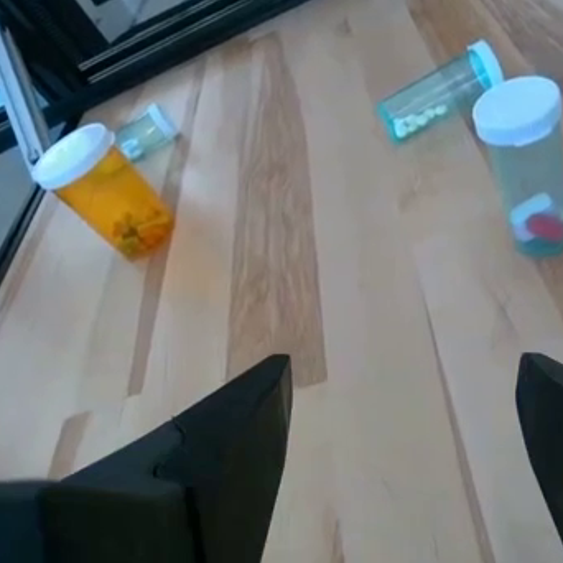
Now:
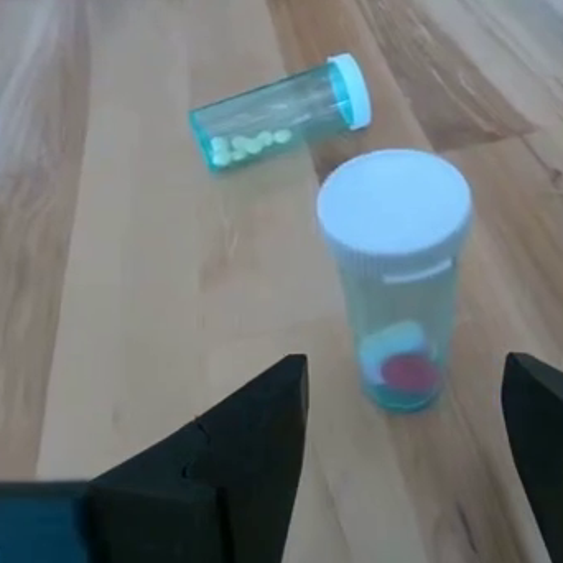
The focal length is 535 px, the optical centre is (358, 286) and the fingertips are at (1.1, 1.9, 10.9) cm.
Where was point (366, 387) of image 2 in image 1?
[518, 244]
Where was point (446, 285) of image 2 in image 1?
[556, 152]
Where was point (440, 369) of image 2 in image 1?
out of view
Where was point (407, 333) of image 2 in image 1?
[540, 201]
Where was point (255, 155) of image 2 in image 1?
[424, 126]
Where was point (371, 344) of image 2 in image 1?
[517, 213]
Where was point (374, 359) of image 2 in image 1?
[520, 222]
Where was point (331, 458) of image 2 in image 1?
[499, 288]
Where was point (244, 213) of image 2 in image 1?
[422, 163]
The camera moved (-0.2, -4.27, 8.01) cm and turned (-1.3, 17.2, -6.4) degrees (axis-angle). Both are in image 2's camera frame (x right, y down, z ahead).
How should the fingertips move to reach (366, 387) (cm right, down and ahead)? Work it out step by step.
Match in image 1: (518, 244)
Lens distortion: small
Without the rotation = (518, 244) rotated by (1.3, -17.2, 6.4) degrees = (357, 242)
Disparity in y = 242 − 387 = -145 px
Pixels from centre = 242 − 286 = -44 px
Depth = (focal length × move down − pixels from centre × move ahead) / disparity = (535 × (-4.27) − (-44) × 8.01) / (-145) = (-2284.45 − (-352.44)) / (-145) = -1932.01 / (-145) = 13.3 cm
Right of the camera = (x − centre x) × depth / focal length = (366 − 358) × 13.3 / 535 = 0.2 cm
Down from the camera = (y − centre y) × depth / focal length = (387 − 286) × 13.3 / 535 = 2.5 cm
Offset = (right, down, depth) − fingertips = (0.2, 2.5, 13.3) − (1.1, 1.9, 10.9) = (-0.9, 0.6, 2.4) cm
Between the fingers? no
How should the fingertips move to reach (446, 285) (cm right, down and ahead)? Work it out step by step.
Match in image 1: (556, 152)
Lens distortion: small
Without the rotation = (556, 152) rotated by (1.3, -17.2, 6.4) degrees = (401, 161)
Disparity in y = 161 − 285 = -124 px
Pixels from centre = 161 − 286 = -125 px
Depth = (focal length × move down − pixels from centre × move ahead) / disparity = (535 × (-4.27) − (-125) × 8.01) / (-124) = (-2284.45 − (-1001.25)) / (-124) = -1283.2 / (-124) = 10.3 cm
Right of the camera = (x − centre x) × depth / focal length = (446 − 358) × 10.3 / 535 = 1.7 cm
Down from the camera = (y − centre y) × depth / focal length = (285 − 286) × 10.3 / 535 = 0.0 cm
Offset = (right, down, depth) − fingertips = (1.7, 0.0, 10.3) − (1.1, 1.9, 10.9) = (0.6, -1.9, -0.6) cm
Between the fingers? no
